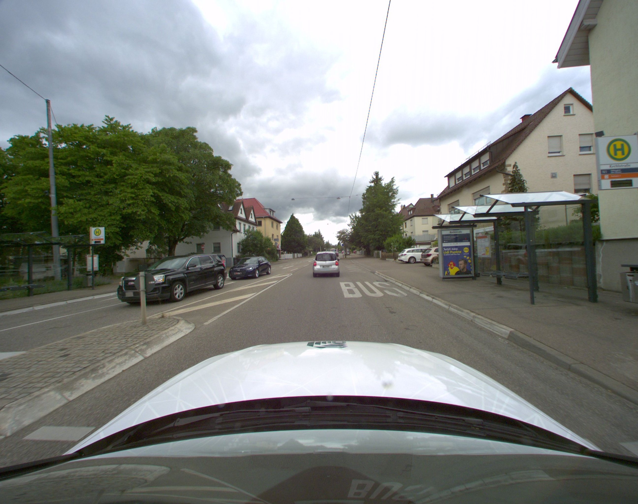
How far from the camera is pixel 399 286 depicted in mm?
10013

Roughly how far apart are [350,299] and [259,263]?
34.1ft

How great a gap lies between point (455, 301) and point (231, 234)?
105ft

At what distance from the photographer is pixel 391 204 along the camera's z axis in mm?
40776

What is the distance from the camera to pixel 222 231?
1321 inches

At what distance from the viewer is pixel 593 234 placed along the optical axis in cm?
675

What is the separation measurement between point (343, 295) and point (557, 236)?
7236 millimetres

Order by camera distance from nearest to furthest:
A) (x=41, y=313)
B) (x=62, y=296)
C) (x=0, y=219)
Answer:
(x=41, y=313) < (x=62, y=296) < (x=0, y=219)

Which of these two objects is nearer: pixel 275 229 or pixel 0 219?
pixel 0 219

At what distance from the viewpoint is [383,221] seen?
38.7 meters

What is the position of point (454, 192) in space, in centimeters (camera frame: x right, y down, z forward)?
(1284, -564, 2337)

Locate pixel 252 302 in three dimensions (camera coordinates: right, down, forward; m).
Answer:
(-2.18, 1.58, 7.29)

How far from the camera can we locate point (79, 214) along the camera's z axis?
14894 millimetres

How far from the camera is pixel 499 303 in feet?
18.6

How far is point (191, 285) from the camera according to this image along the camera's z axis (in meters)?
9.15

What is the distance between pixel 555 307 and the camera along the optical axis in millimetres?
5102

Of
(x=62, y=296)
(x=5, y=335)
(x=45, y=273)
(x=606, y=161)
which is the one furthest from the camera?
(x=45, y=273)

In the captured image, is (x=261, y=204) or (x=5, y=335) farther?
(x=261, y=204)

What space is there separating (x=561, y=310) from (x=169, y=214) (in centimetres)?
2377

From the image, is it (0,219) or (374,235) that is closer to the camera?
(0,219)

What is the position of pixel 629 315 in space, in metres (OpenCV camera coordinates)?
(5.54, 1.16, 4.32)

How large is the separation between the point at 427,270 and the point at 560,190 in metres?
9.09

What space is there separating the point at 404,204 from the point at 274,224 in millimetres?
38624
